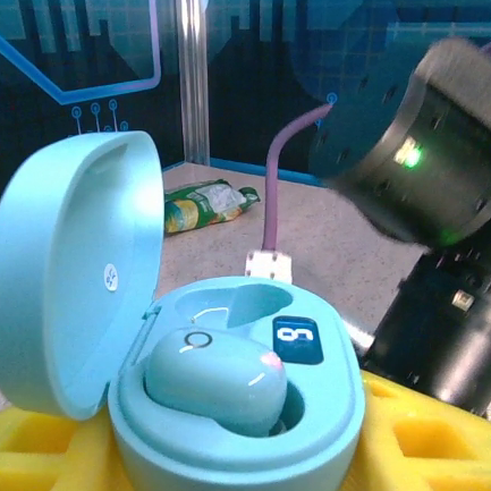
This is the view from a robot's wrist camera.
**Question:** In the photo, does the lid at (75, 246) lie right or left of the seated earbud at (223, 377)?
**Answer:** left

**Question:** Is the seated earbud at (223, 377) on the right-hand or left-hand side of the charging case at (75, 322) in this picture?
**Answer:** right

**Question:** For moving the lid at (75, 246) to the charging case at (75, 322), state the direction in the image: up or down.
**Answer:** down

**Question:** Which vertical direction in the frame gets the seated earbud at (223, 377) over to the lid at (75, 246)?
**Answer:** up

